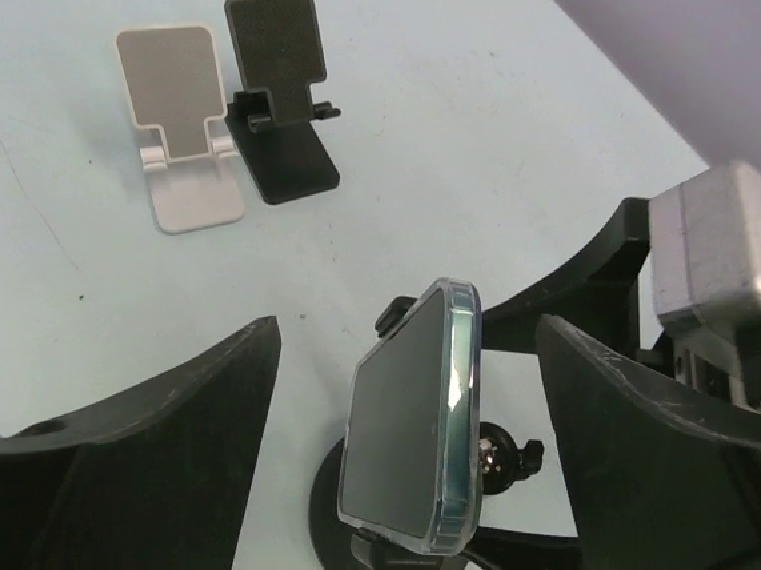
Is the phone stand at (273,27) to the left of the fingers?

yes

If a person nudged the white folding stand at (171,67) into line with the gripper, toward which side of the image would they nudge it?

right

